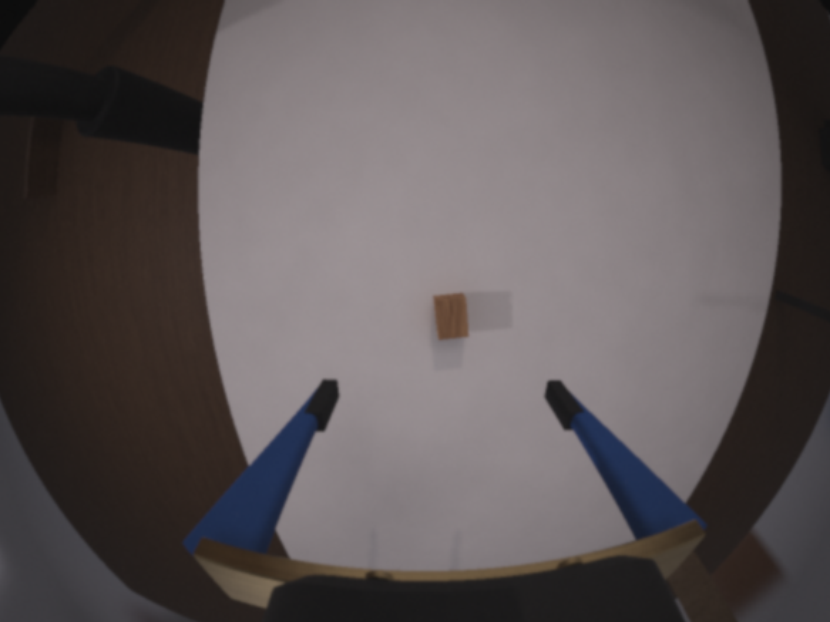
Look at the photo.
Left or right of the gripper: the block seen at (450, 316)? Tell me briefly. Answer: Right.
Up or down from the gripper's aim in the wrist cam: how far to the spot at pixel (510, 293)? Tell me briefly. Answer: You need 0.9 centimeters up.
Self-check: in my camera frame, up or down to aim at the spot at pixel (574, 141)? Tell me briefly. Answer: It's up.
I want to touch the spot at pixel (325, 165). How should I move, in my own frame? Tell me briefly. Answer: 8.9 centimeters left, 12.0 centimeters up and 14.3 centimeters forward to get there.
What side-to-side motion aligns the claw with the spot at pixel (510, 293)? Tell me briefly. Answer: Around 6.7 centimeters right.
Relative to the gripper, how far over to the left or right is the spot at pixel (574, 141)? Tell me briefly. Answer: Estimate: 12.3 centimeters right.
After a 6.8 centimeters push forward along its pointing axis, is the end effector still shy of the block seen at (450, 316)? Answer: Yep
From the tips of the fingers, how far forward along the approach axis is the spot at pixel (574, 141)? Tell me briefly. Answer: 15.0 centimeters in the pointing direction.
